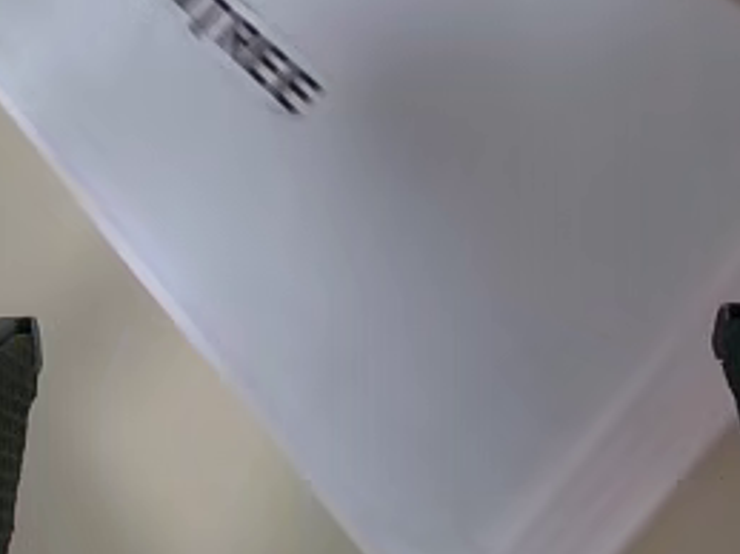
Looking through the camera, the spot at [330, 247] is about 16.0 centimeters away.
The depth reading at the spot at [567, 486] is 13.5 centimeters.
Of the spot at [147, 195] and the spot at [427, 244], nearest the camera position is the spot at [427, 244].
